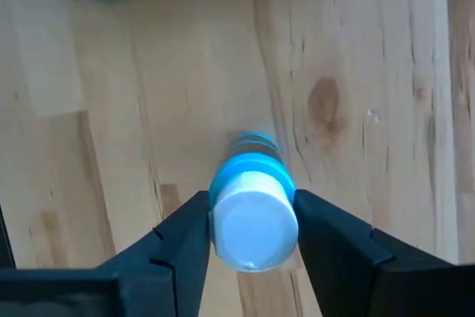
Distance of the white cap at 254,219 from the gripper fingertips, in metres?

Roughly 0.023 metres

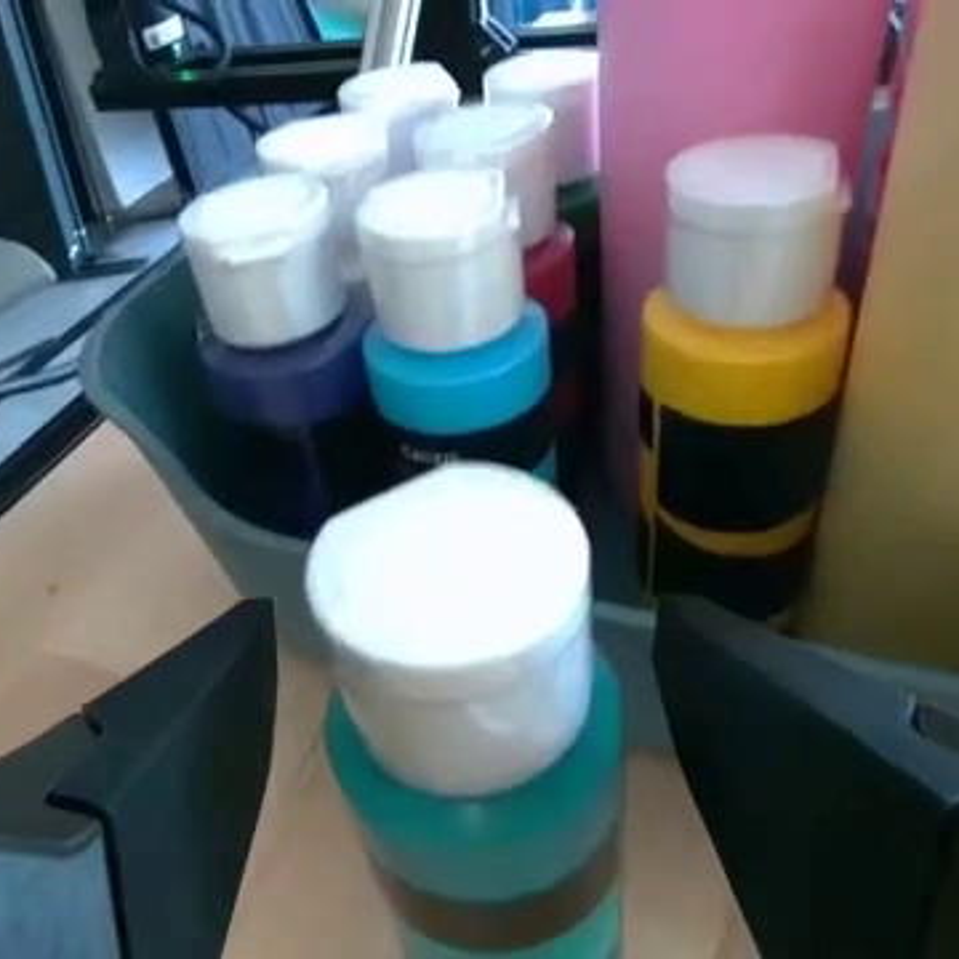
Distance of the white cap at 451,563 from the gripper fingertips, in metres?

Roughly 0.024 metres

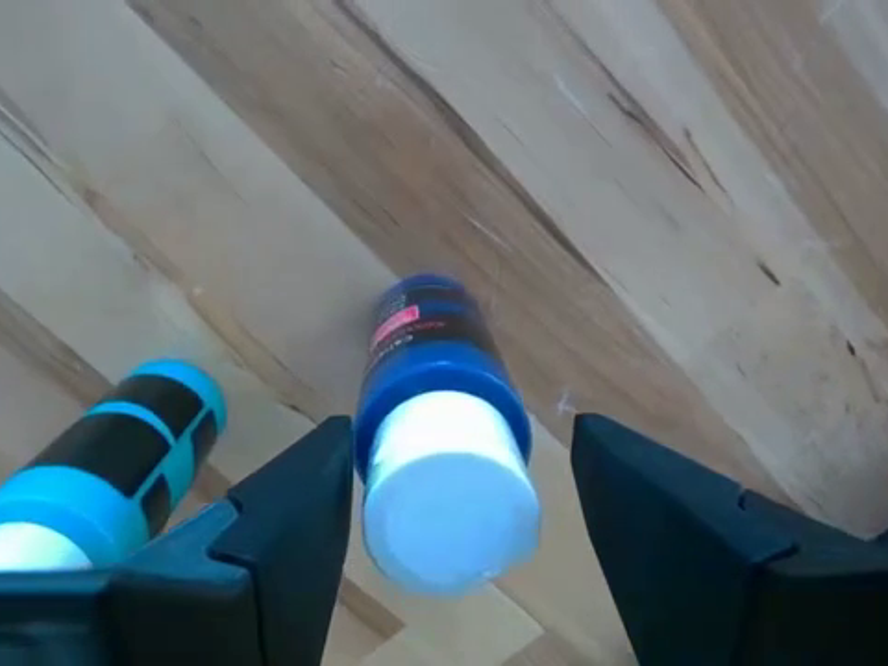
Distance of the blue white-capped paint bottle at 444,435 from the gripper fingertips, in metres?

Roughly 0.022 metres

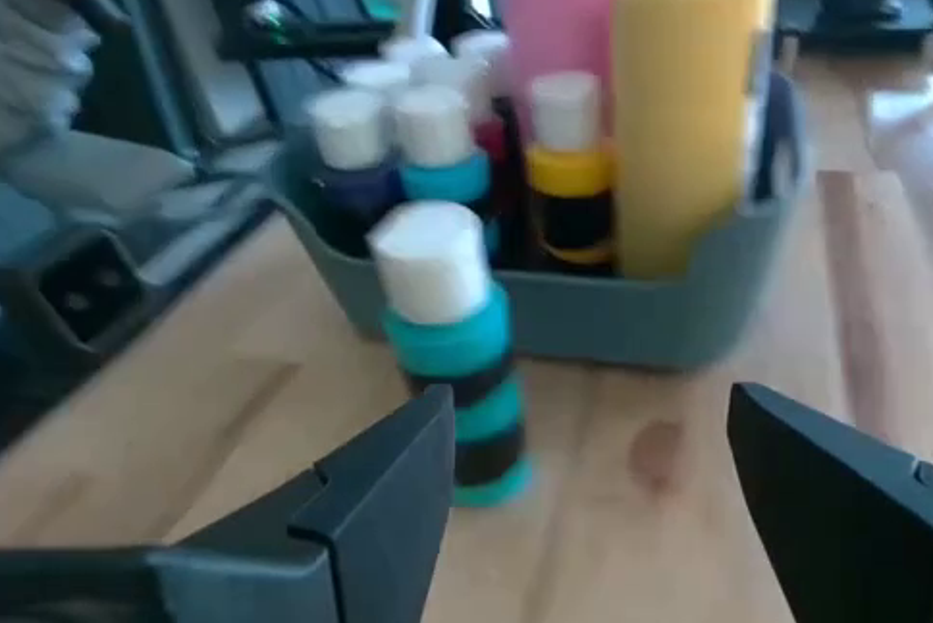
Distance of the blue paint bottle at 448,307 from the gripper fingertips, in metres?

Roughly 0.063 metres

